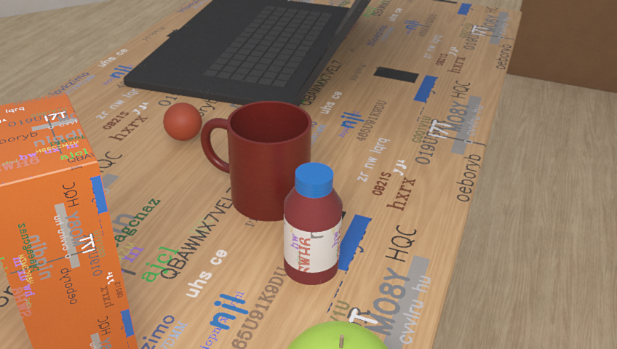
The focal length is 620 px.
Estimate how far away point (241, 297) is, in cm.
50.7
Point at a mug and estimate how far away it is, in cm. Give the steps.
Position in the image: (262, 162)
Endpoints: (256, 102), (256, 219)
Apparent size = 219 - 102 = 117 px
Real size ≈ 11.3 cm
Depth = focal length · real size / apparent size = 620 · 11.3 / 117 = 59.9 cm
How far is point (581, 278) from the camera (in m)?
1.467
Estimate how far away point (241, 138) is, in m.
0.542
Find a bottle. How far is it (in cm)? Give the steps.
Position in the image: (312, 226)
Endpoints: (284, 223), (340, 223)
Apparent size = 340 - 284 = 56 px
Real size ≈ 4.6 cm
Depth = focal length · real size / apparent size = 620 · 4.6 / 56 = 50.9 cm
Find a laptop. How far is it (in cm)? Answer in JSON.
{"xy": [248, 51], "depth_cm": 86.5}
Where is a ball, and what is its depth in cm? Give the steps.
Position in the image: (182, 121)
Endpoints: (182, 102), (182, 140)
Apparent size = 140 - 102 = 38 px
Real size ≈ 4.1 cm
Depth = focal length · real size / apparent size = 620 · 4.1 / 38 = 66.9 cm
